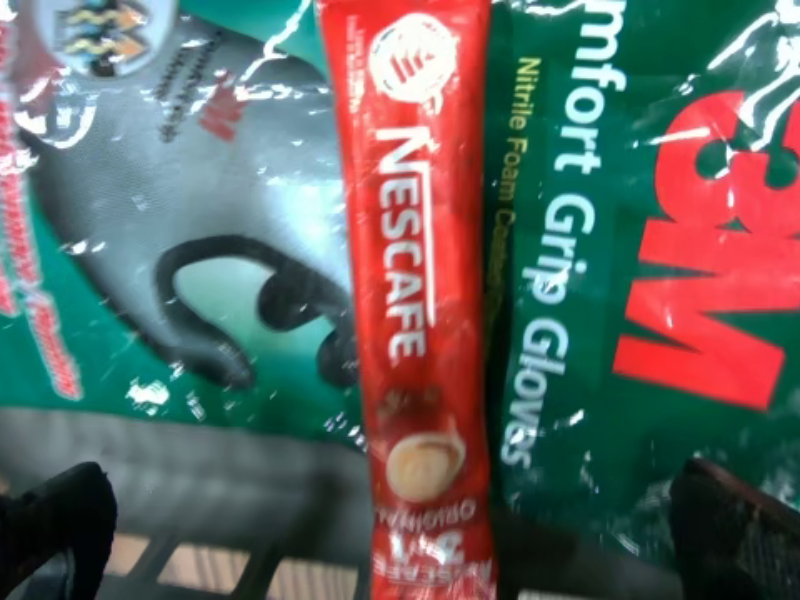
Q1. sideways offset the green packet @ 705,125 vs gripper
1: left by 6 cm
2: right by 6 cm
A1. 2: right by 6 cm

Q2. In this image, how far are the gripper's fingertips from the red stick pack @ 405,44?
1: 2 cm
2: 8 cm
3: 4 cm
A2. 2: 8 cm

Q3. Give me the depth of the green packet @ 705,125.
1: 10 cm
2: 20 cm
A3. 1: 10 cm

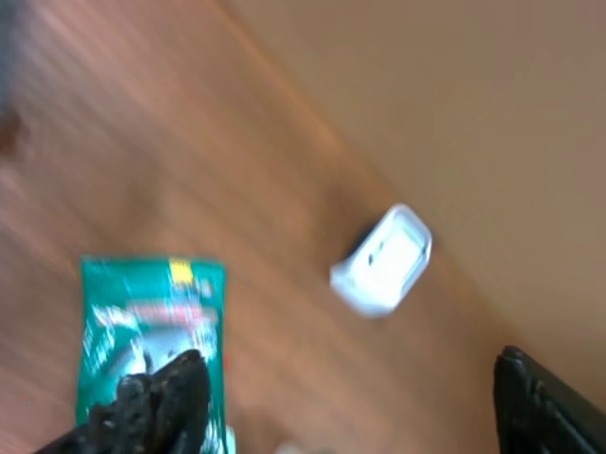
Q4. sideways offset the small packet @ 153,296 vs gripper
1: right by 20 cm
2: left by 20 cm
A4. 2: left by 20 cm

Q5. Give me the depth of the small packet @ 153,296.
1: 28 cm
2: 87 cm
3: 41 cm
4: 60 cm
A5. 3: 41 cm

